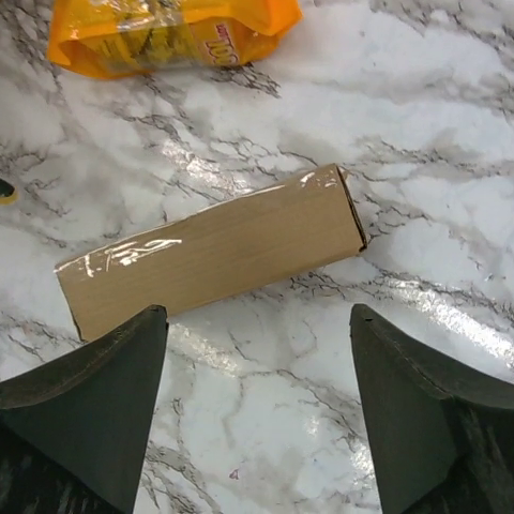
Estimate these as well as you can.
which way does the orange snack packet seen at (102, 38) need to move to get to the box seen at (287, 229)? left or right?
right
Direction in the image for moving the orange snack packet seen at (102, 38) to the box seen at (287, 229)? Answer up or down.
down
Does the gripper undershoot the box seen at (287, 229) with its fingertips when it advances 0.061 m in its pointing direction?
Yes
